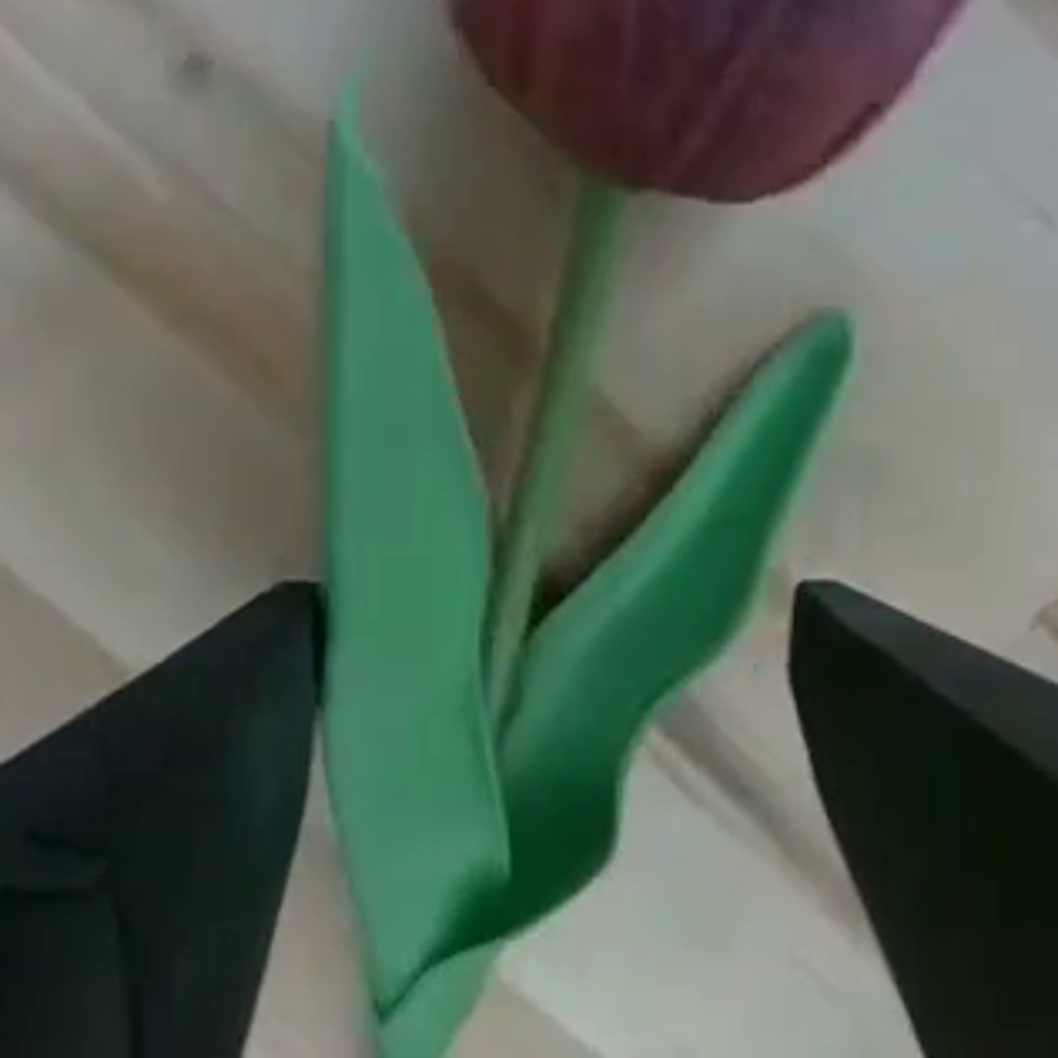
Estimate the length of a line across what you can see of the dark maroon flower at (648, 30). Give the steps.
True span: about 3.7 cm
Edge pixels: (457, 30), (945, 30)
Span in pixels = 945 - 457 = 488 px
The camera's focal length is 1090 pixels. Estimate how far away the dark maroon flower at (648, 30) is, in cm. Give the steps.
Distance from the camera = focal length * true span / span in pixels = 1090 * 3.7 / 488 = 8.3 cm
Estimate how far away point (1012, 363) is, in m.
0.115
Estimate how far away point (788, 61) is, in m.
0.078
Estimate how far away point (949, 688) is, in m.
0.081
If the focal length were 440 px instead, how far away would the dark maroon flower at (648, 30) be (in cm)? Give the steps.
Distance from the camera = focal length * true span / span in pixels = 440 * 3.7 / 488 = 3.3 cm
